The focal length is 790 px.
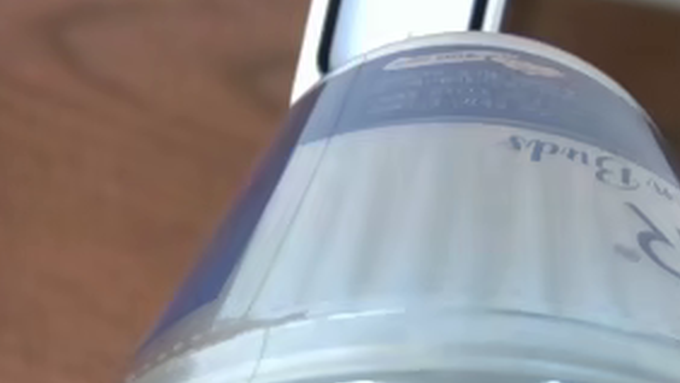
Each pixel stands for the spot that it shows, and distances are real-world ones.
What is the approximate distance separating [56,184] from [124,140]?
0.135ft

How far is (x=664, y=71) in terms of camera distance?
0.434 meters

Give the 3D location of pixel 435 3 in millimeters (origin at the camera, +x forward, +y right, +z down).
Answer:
(365, 45, -87)

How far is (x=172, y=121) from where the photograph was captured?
44.3 centimetres

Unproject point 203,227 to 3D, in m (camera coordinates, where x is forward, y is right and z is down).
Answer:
(0.421, -0.069, 0.019)

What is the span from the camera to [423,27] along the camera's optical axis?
1.198 feet

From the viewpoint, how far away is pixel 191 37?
0.460 meters

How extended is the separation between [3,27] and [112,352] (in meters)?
0.199

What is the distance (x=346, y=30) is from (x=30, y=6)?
0.207 metres

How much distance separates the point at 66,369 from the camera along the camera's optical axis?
402mm

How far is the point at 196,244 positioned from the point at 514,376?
375 millimetres

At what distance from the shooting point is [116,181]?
0.433 m

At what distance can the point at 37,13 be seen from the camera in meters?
0.471

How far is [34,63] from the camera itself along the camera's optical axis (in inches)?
18.11

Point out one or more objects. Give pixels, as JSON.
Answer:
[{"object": "clear cotton-bud tub", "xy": [469, 283]}]
